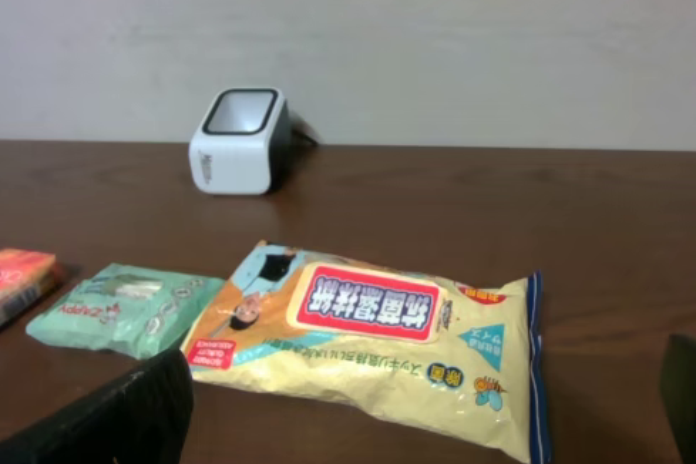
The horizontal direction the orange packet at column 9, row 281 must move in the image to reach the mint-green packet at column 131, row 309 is right.
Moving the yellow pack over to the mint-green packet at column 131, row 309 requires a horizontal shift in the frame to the left.
